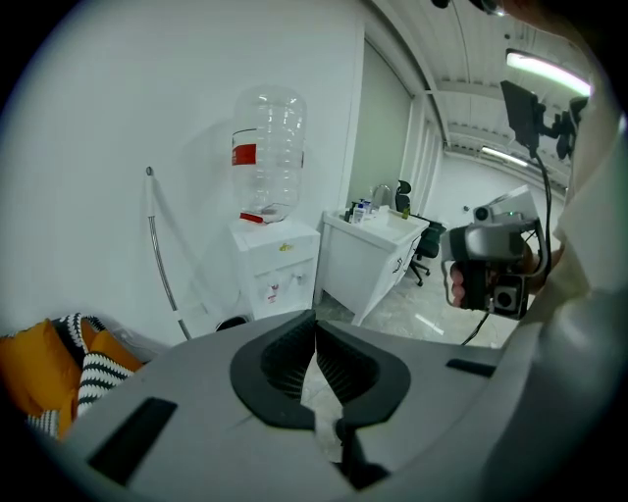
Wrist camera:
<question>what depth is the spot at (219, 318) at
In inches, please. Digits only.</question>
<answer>30.0</answer>
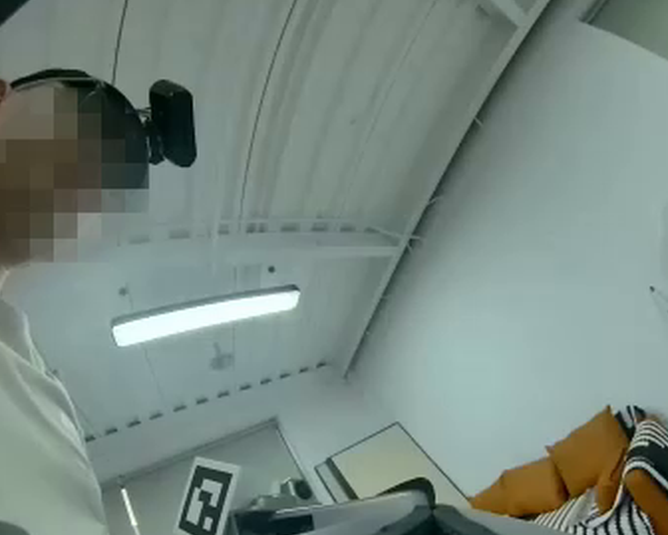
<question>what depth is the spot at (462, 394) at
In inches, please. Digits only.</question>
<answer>87.4</answer>
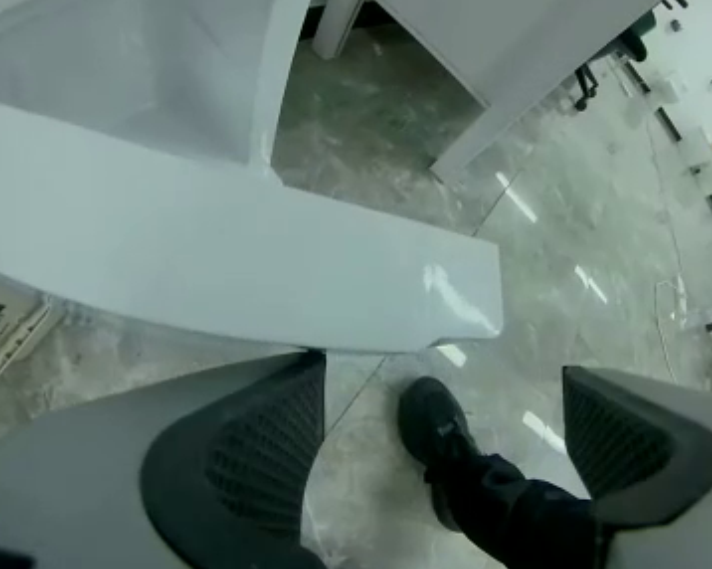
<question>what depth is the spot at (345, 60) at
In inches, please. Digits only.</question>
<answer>24.1</answer>
